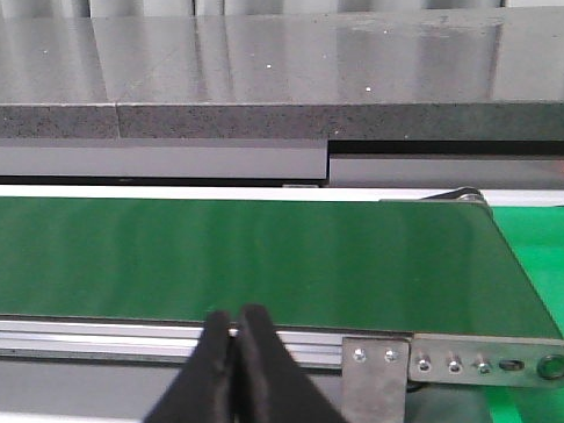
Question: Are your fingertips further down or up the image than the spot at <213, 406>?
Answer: up

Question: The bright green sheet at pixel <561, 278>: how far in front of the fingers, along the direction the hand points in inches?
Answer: 11.2

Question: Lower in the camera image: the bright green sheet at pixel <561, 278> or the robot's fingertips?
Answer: the robot's fingertips

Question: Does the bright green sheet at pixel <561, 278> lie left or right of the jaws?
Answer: right

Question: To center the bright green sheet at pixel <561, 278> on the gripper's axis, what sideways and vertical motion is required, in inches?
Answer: 9.8 to the right; 5.5 down

